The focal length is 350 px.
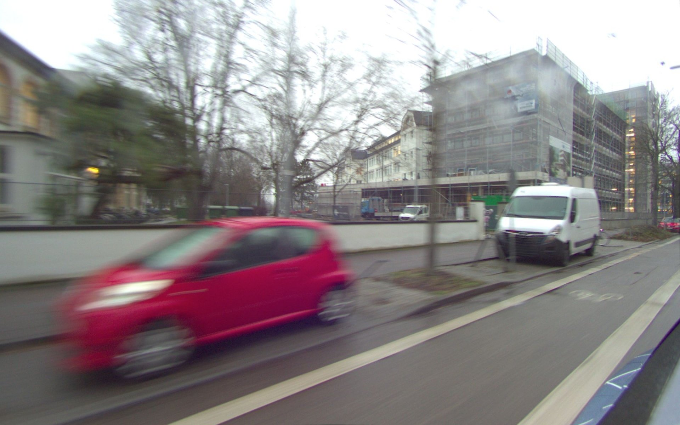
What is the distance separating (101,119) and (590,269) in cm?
1454

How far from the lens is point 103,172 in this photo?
34.6ft

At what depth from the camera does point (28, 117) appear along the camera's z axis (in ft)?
55.6

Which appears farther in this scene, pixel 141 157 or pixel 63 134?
pixel 63 134

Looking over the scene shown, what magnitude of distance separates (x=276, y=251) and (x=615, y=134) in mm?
83641

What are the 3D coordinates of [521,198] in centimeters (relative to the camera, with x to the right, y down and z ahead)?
(671, -36, 1267)

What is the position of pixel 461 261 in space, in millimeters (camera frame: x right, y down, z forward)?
(3649, 1474, 10197)

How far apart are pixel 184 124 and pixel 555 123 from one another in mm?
46762

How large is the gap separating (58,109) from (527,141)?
45618 mm

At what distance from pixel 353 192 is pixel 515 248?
49342mm

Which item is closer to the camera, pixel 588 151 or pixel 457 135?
pixel 457 135

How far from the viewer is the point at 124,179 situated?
35.4 ft

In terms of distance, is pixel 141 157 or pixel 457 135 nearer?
pixel 141 157

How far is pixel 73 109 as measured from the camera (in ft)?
34.6

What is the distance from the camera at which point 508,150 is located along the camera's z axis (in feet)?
146

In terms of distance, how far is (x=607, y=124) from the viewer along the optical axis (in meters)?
67.6

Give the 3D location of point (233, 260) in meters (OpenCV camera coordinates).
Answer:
(-1.52, 0.75, 5.26)

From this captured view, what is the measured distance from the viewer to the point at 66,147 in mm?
10310

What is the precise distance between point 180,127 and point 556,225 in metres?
13.3

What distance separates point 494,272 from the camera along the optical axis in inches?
346

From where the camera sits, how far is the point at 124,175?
1080cm

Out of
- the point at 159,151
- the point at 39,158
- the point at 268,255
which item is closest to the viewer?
the point at 268,255

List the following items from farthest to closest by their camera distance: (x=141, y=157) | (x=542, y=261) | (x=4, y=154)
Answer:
(x=4, y=154), (x=542, y=261), (x=141, y=157)
